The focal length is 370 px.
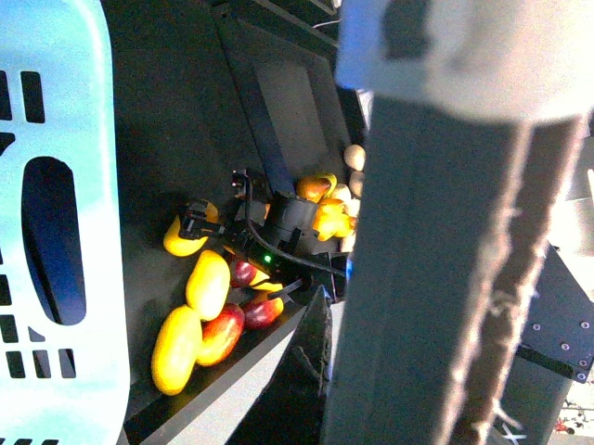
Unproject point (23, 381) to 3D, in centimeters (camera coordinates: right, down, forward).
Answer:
(-16.5, 9.3, 22.2)

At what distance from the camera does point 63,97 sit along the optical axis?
18.3cm

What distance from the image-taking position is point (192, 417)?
1.566 ft

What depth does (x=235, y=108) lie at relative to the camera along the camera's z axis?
0.78m

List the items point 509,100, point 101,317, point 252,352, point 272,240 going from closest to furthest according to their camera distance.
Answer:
point 509,100 → point 101,317 → point 272,240 → point 252,352

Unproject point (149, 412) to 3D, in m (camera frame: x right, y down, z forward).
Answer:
(-0.188, 0.237, 0.471)

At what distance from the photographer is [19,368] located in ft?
0.72

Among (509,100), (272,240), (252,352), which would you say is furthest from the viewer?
(252,352)

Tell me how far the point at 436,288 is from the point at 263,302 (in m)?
0.63

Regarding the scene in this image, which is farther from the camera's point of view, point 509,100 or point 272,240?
point 272,240

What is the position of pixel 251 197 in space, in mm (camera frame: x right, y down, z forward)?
(-62, -41, 505)

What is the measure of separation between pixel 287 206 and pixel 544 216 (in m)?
0.38

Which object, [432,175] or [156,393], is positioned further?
[156,393]

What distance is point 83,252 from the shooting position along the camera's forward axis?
20.5cm

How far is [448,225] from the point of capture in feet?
0.21

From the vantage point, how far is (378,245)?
67 mm

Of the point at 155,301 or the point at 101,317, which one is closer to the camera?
the point at 101,317

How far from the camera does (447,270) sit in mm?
64

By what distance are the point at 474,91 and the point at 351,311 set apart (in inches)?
1.74

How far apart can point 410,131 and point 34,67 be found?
0.641 ft

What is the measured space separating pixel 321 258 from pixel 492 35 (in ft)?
1.19

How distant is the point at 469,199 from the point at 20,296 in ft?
0.81

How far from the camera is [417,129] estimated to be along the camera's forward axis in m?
0.07
